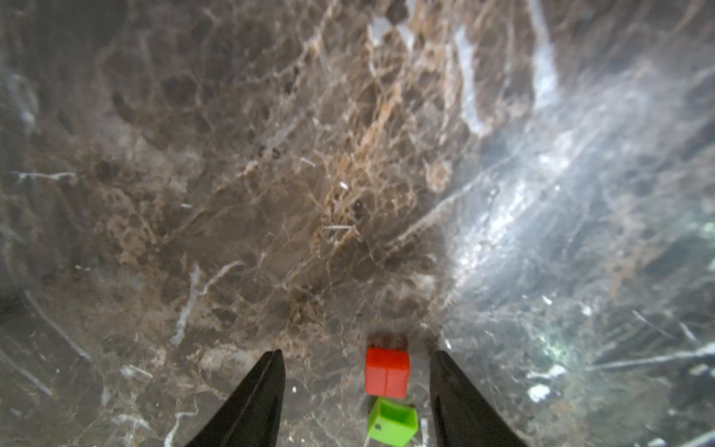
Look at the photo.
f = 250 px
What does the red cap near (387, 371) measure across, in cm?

1.6

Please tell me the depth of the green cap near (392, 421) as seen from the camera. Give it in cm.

10.7

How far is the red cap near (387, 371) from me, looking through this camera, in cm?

9.5

